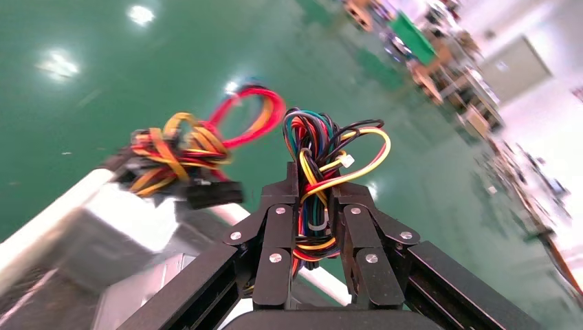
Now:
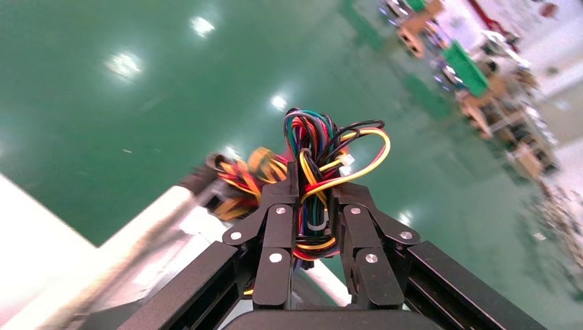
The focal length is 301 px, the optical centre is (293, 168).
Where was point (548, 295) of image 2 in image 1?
[503, 241]
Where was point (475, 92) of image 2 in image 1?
[424, 60]
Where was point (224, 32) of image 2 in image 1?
[166, 20]
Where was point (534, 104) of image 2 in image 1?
[477, 67]
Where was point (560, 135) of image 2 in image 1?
[502, 94]
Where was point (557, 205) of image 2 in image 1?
[505, 159]
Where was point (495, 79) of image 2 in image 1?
[441, 46]
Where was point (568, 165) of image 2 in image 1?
[511, 121]
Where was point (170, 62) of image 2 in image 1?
[107, 55]
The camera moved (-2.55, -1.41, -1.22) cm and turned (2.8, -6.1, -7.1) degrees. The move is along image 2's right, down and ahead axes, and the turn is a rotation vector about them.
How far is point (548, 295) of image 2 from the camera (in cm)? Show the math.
Match in image 1: (503, 241)
Lens distortion: small
Corrected for the turn = (503, 241) rotated by (-2.8, 6.1, 7.1) degrees = (545, 294)
Disparity in x = 545 - 548 = -3 px, too small to triangulate
Depth ~ 256.4 cm
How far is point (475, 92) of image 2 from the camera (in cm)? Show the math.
Match in image 1: (424, 60)
Lens distortion: small
Corrected for the turn = (424, 60) rotated by (-2.8, 6.1, 7.1) degrees = (474, 90)
Disparity in y = 90 - 92 = -2 px, too small to triangulate
Depth ~ 306.4 cm
